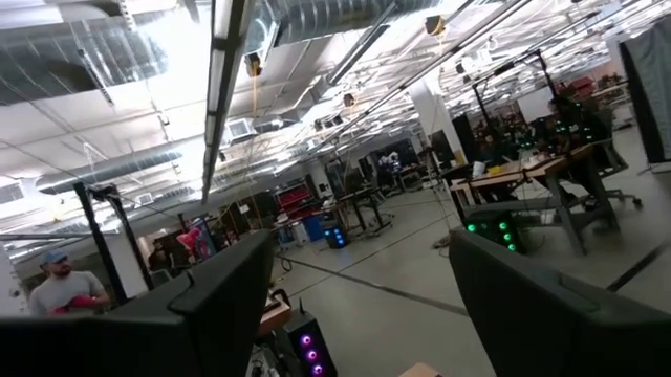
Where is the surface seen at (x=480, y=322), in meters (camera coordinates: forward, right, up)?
(0.090, 0.039, -0.036)

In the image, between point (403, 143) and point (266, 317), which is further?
point (403, 143)

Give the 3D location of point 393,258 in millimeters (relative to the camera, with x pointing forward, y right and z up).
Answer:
(4839, 843, -1017)

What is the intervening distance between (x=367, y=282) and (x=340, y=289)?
369 millimetres

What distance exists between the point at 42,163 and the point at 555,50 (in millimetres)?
6942

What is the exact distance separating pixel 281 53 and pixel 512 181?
2891 millimetres

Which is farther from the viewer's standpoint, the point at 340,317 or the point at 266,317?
the point at 340,317

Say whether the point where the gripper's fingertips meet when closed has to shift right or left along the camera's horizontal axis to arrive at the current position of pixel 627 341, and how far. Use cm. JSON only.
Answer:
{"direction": "right", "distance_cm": 3.3}

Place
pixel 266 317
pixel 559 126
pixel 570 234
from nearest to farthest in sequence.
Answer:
1. pixel 266 317
2. pixel 570 234
3. pixel 559 126

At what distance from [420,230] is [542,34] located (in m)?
3.360

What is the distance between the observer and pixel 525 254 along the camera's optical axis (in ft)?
11.013

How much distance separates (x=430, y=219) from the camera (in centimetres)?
587.1

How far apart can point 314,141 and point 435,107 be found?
2.050 m

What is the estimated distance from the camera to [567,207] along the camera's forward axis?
2.985 metres

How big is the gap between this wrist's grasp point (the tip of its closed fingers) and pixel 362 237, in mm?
6323

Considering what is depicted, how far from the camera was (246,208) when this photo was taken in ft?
18.592

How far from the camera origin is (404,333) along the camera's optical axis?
2849mm

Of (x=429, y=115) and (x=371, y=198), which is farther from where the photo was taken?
(x=371, y=198)

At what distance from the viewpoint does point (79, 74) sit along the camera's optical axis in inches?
90.45

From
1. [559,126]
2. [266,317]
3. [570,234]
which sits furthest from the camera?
[559,126]

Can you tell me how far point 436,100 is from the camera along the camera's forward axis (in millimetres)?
4822

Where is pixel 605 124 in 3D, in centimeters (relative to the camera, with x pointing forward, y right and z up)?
(327.5, 263.1, 60.6)

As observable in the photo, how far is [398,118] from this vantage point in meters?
5.760

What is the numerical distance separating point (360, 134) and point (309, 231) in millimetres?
1976

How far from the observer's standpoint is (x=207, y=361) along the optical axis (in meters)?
0.064

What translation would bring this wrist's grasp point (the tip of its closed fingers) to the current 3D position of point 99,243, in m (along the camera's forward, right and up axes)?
(1.678, -1.254, -0.283)

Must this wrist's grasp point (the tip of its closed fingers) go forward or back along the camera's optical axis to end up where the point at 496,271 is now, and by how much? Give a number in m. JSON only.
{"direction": "back", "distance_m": 0.027}
